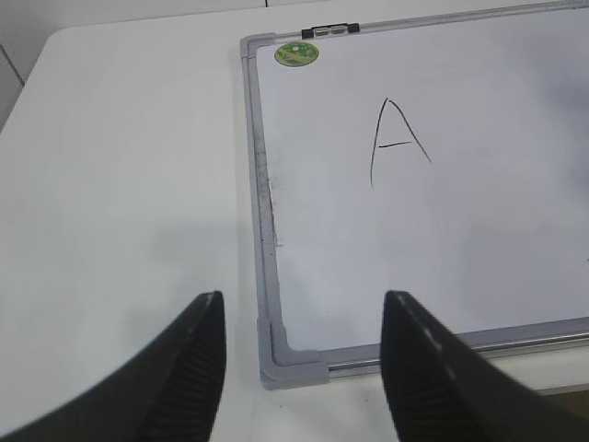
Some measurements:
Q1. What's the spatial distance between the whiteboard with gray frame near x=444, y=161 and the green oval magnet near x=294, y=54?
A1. around 9.7 inches

